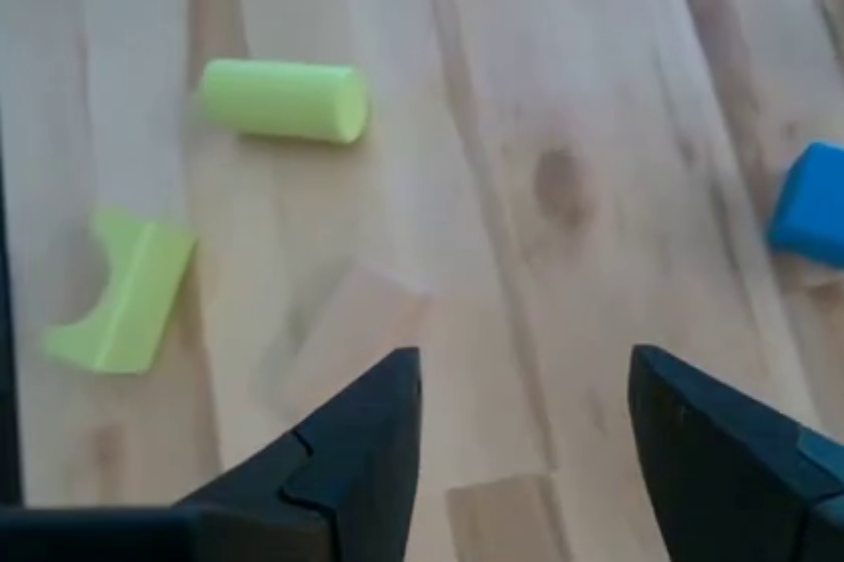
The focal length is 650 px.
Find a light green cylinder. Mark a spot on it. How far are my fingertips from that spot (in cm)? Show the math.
Where the fingertips would meet: pixel (534, 374), depth ≈ 10.9 cm
Light green cylinder: pixel (282, 101), depth ≈ 25.2 cm
Forward = object depth - fingertip depth = 25.2 - 10.9 = 14.3 cm
Right of the fingertips ≈ -8.4 cm
Down from the fingertips ≈ -8.1 cm
Total distance = √(forward² + right² + down²) = √(14.3² + (-8.4)² + (-8.1)²) = 18.5 cm
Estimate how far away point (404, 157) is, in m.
0.264
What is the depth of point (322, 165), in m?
0.271
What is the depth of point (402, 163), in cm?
26.4
